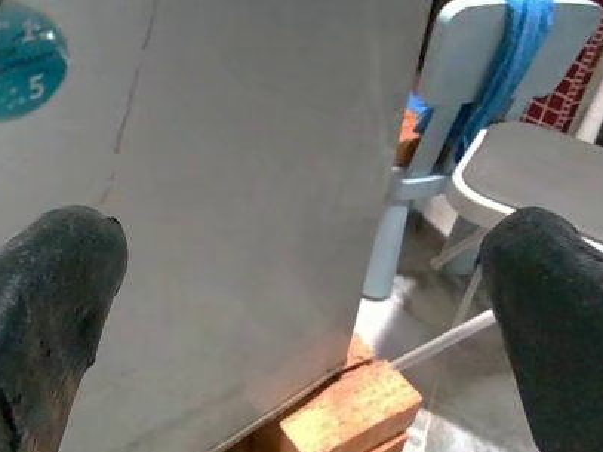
Need the farther of the spot at pixel x=323, y=310 and the spot at pixel x=190, y=279 from the camera.
the spot at pixel x=323, y=310
For the spot at pixel x=21, y=89 and the spot at pixel x=511, y=11, whose distance to the camera is larger?
the spot at pixel x=511, y=11
What is the depth separation between the spot at pixel x=178, y=242 and the spot at pixel x=328, y=134, the farther of the two? I need it in millimeters.
73 mm
The spot at pixel x=279, y=165 — depth? I need it in millimeters.
520 mm
If you stretched a string from the spot at pixel x=279, y=165 straight to the spot at pixel x=190, y=279, how long would it be? I need it in millimeters.
126 mm
The spot at pixel x=323, y=310 to the spot at pixel x=511, y=11, how far? I need it in millimeters.
609 mm
